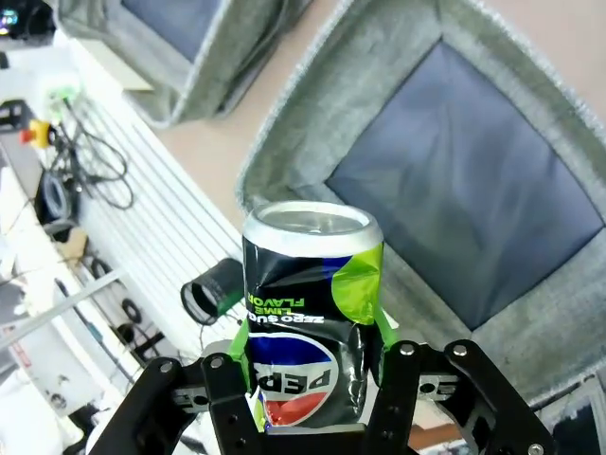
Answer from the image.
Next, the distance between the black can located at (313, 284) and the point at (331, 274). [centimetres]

0.7 centimetres

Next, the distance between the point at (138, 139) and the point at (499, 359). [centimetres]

65.9 centimetres

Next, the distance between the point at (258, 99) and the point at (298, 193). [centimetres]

10.2 centimetres

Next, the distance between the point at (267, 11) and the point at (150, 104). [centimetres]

14.1 centimetres

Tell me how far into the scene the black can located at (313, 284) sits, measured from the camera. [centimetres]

10.9 centimetres

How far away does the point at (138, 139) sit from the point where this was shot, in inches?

23.2 inches

